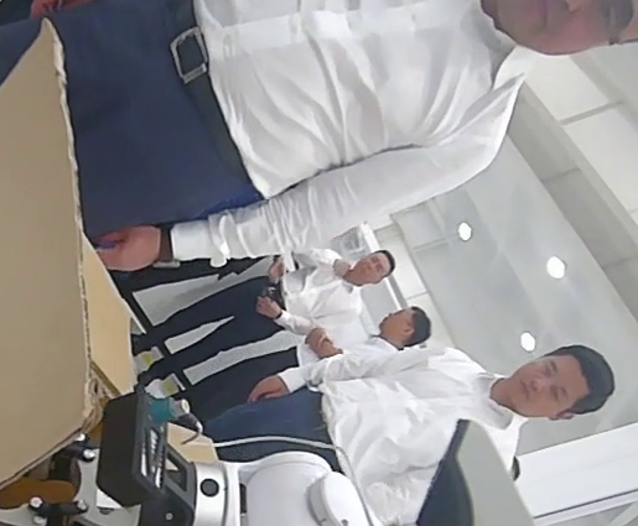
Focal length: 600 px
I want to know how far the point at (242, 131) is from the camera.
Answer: 1.035m, roughly.
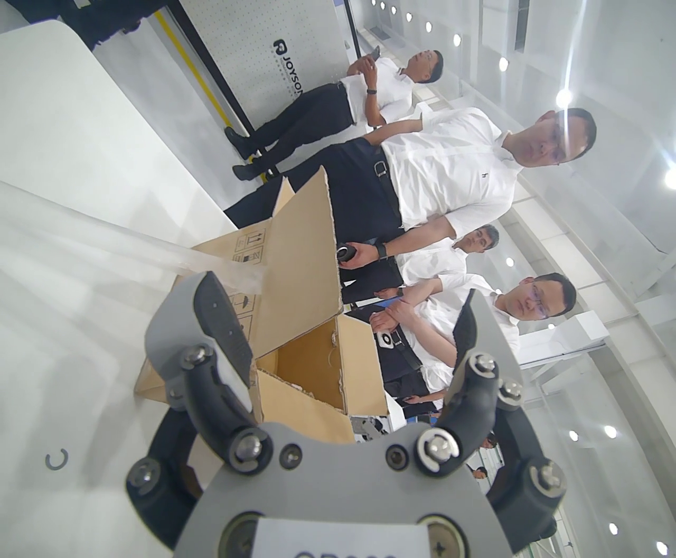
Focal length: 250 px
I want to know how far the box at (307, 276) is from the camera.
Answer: 0.248m, roughly.
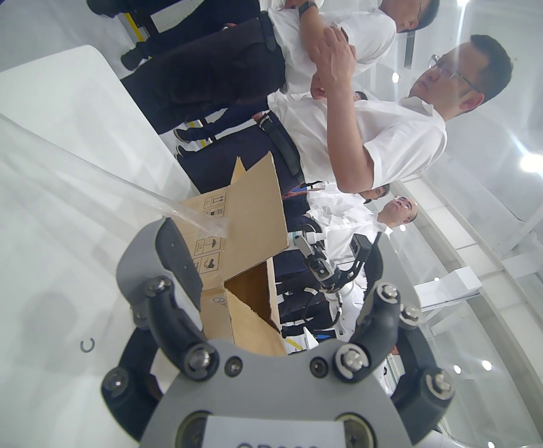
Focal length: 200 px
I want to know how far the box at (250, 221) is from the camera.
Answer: 0.314m, roughly.
